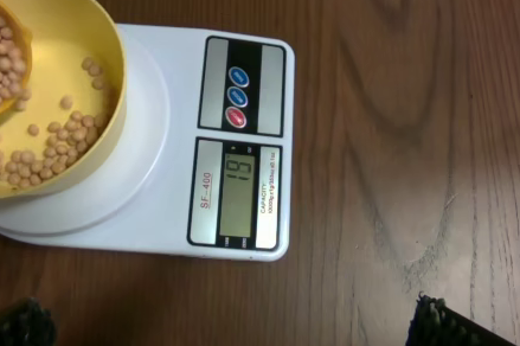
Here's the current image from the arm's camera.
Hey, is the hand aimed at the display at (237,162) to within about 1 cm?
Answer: no
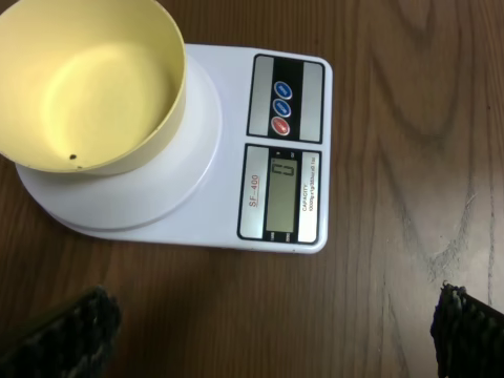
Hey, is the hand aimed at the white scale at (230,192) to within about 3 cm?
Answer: no
